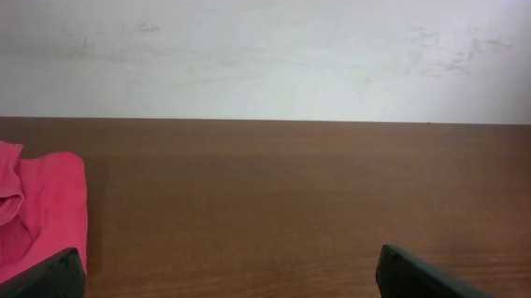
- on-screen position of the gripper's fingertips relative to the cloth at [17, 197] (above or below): below
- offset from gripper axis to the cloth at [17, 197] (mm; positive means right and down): [-222, 104]
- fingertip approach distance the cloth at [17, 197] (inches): 7
